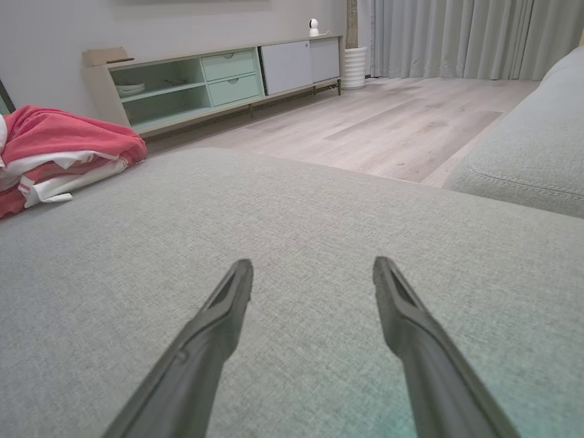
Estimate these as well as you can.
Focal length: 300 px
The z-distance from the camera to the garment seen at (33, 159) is 357 mm.
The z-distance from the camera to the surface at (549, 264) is 155 mm.
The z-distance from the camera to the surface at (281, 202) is 269 mm.
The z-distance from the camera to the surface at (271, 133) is 2007 mm.
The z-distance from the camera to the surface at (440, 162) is 1271 mm.
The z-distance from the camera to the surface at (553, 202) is 327 mm.
